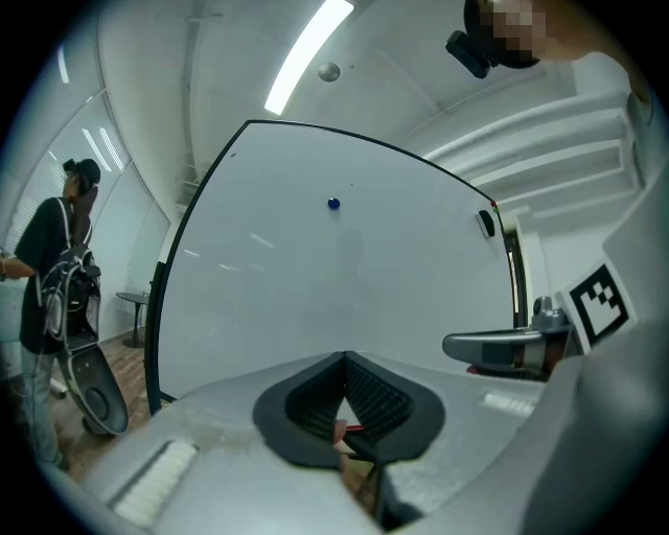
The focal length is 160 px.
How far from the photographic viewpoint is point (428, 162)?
0.517 m

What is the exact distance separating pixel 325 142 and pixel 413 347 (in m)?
0.649

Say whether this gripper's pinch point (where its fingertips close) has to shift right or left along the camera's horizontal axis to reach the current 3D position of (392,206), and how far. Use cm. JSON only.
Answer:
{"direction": "right", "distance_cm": 14.9}

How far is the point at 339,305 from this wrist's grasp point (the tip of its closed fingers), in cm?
21.4

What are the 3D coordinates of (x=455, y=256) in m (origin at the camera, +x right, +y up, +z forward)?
(0.370, 0.040, 0.426)

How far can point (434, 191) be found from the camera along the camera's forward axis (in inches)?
18.75

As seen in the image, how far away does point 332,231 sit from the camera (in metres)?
0.360

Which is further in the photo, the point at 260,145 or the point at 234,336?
the point at 260,145

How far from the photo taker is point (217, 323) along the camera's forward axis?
0.266 meters

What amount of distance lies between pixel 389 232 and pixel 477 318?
401 mm

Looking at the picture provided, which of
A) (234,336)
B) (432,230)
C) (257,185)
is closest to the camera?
(234,336)

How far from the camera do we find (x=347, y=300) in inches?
12.96

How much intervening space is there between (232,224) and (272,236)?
104mm

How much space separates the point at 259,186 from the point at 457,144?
0.969 meters

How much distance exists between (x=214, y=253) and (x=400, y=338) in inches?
18.10

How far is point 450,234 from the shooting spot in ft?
1.450

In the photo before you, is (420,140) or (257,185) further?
(420,140)

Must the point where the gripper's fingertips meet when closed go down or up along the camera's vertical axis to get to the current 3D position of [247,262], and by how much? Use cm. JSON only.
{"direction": "up", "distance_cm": 6.7}

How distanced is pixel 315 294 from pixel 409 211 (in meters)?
0.355

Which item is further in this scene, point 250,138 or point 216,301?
point 250,138

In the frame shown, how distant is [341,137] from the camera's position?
0.454 metres

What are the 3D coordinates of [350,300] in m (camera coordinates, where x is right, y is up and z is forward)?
(0.029, -0.066, 0.330)

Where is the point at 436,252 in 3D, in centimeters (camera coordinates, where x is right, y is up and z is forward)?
(28.7, 4.9, 41.1)

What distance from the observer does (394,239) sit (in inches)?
15.33

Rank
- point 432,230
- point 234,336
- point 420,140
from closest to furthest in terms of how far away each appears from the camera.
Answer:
point 234,336 → point 432,230 → point 420,140

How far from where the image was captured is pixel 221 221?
0.314 meters

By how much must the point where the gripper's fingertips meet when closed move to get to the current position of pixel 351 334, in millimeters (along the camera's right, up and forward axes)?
(23, -84, 204)
